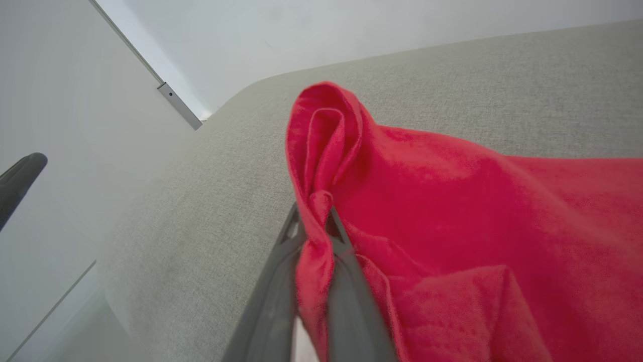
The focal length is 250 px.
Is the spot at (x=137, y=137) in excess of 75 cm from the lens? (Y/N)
Y.
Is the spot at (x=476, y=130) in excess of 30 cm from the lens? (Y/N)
N.
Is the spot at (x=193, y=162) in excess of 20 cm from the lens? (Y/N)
Y.
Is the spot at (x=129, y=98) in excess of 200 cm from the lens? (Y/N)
N.
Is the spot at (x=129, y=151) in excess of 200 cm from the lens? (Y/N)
N.
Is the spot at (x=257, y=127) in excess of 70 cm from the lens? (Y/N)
N.
